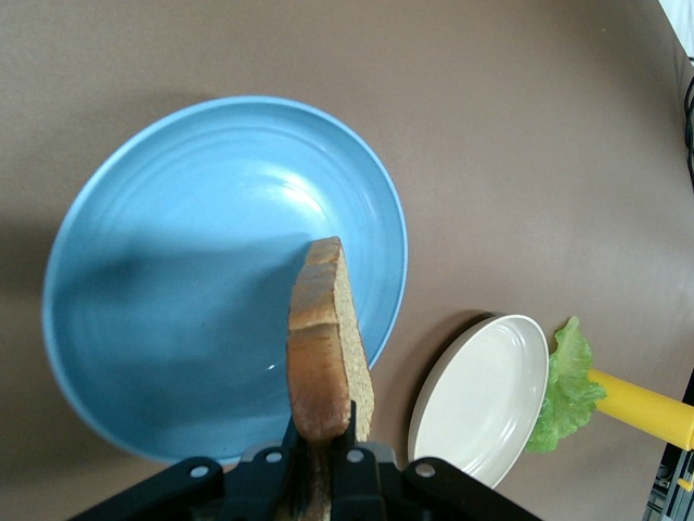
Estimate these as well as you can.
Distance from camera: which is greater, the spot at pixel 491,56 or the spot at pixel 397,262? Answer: the spot at pixel 491,56
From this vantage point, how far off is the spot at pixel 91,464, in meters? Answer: That's 0.216m.
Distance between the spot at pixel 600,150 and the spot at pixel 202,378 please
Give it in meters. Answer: Looks like 0.479m.
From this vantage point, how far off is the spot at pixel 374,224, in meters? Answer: 0.275m from the camera.
